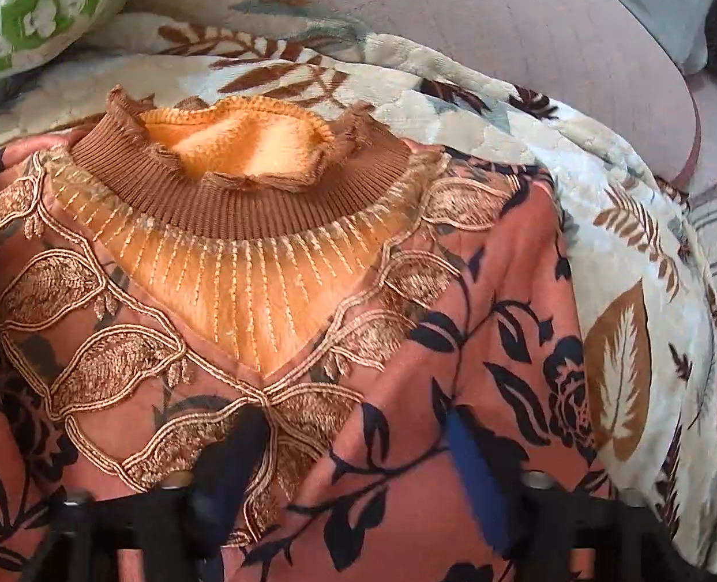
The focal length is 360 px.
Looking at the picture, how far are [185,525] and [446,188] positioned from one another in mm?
172

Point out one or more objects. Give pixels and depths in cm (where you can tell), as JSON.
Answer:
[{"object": "pinkish cushion", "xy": [498, 10]}, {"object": "cream blanket", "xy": [573, 166], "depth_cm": 27.4}]

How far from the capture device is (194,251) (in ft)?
0.407

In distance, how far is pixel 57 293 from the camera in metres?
0.096

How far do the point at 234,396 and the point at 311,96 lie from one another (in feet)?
0.566

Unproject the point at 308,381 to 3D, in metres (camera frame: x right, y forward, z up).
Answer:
(-0.017, 0.119, -0.031)

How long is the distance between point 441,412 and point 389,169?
11.5cm

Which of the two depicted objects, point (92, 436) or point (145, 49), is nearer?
point (92, 436)

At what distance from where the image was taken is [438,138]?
0.211 meters

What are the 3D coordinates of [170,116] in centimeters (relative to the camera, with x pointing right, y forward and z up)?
(-8.4, 13.0, 8.1)

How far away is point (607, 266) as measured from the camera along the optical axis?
0.241m

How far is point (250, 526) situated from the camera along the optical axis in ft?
0.288

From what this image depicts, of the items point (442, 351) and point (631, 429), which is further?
point (631, 429)

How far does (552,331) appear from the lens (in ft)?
0.461

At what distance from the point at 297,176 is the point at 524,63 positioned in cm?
29.7

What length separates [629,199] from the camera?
30.8 cm

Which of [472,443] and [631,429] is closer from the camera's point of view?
[472,443]

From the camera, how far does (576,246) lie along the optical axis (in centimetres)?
23.1
